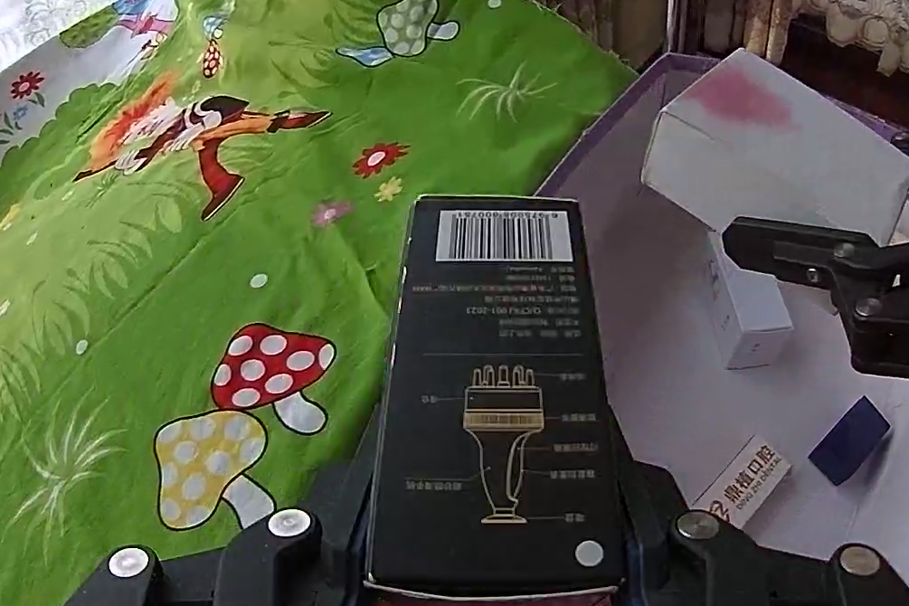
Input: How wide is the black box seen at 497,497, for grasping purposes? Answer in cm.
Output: About 3.7 centimeters.
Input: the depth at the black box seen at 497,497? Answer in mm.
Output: About 79 millimeters.
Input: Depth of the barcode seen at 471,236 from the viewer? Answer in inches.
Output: About 4.5 inches.
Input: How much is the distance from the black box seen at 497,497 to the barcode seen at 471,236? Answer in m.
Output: About 0.055 meters.
